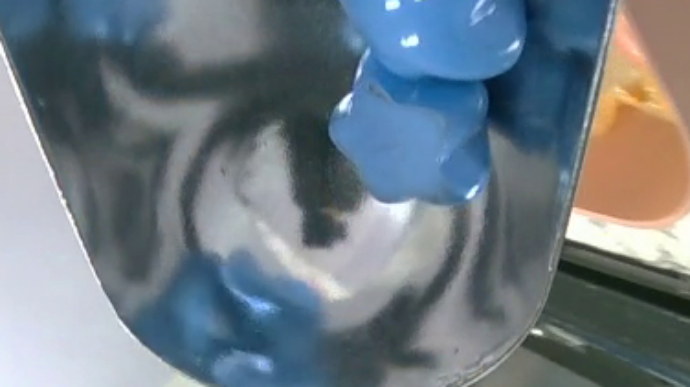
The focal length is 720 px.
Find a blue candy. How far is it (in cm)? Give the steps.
Pixel: (411, 94)
Edges: (333, 117), (491, 157)
Size in pixels = √((491 - 333)² + (157 - 117)²) = 163 px
Physical size ≈ 2.1 cm
Depth = focal length · physical size / size in pixels = 720 · 2.1 / 163 = 9.3 cm
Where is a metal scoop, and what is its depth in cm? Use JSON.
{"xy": [237, 186], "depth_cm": 9.8}
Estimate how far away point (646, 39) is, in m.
0.120
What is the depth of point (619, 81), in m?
0.180
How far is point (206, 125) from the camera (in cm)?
9.4
